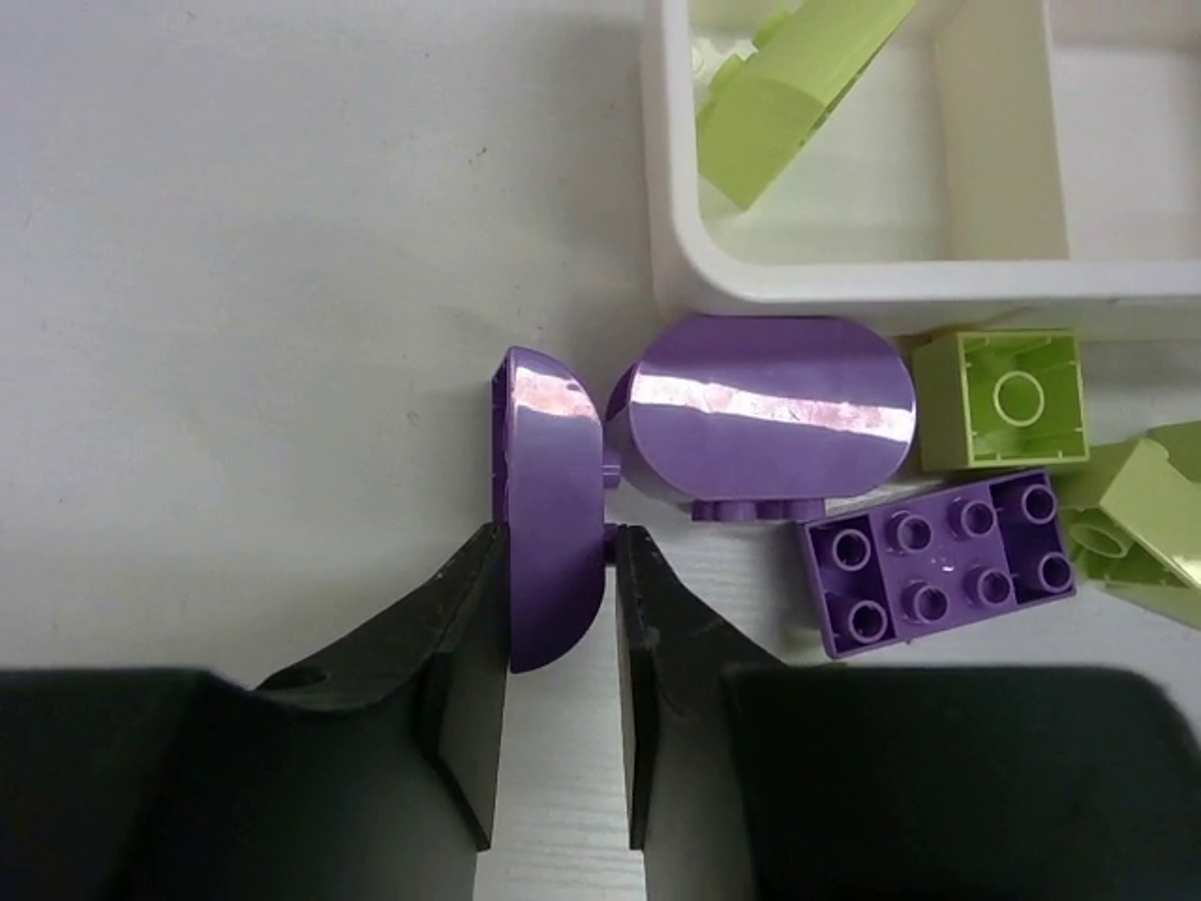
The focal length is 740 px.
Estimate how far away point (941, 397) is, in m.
0.175
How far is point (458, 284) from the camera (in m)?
0.177
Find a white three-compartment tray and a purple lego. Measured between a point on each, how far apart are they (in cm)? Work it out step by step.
White three-compartment tray: pixel (1003, 177), depth ≈ 17.1 cm
Purple lego: pixel (927, 564), depth ≈ 16.8 cm
Difference in the image plane ≈ 9.3 cm
Depth difference = 17.1 - 16.8 = 0.3 cm
Distance = sqrt(difference in the image plane^2 + depth difference^2) = sqrt(9.3^2 + 0.3^2) = 9.3 cm
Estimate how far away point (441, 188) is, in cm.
17.9
